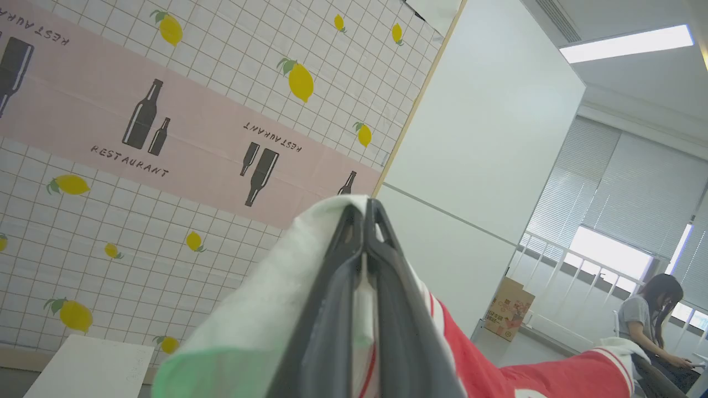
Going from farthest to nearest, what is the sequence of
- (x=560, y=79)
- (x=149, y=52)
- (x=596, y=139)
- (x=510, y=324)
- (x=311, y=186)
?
(x=596, y=139) > (x=510, y=324) > (x=560, y=79) > (x=311, y=186) > (x=149, y=52)

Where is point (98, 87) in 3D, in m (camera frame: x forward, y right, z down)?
(0.613, -0.602, -0.238)

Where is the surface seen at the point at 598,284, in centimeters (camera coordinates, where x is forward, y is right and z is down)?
(326.9, 310.7, 122.2)

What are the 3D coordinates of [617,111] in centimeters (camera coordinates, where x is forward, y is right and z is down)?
(328.6, 336.9, -96.8)

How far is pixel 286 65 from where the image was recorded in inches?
30.74

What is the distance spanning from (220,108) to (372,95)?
0.473 metres

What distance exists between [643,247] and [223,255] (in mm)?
4550

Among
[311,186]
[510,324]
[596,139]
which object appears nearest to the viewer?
[311,186]

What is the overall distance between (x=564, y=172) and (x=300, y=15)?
13.242ft

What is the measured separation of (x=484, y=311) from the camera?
1.786m

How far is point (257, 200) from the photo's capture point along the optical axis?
2.704 feet

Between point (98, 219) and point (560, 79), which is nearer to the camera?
point (98, 219)

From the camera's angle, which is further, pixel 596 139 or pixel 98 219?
pixel 596 139

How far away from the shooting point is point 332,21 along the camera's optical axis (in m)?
0.808

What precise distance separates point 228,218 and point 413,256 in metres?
0.955

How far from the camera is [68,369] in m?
0.609

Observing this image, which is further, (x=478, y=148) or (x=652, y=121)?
(x=652, y=121)

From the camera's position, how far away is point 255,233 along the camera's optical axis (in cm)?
84.2

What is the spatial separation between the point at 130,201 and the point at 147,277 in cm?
22.5

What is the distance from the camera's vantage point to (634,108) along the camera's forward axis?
306.8 centimetres

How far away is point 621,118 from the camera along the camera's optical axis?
3283 mm

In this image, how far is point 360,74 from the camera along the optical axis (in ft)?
2.887

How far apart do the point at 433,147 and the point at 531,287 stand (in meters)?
3.384
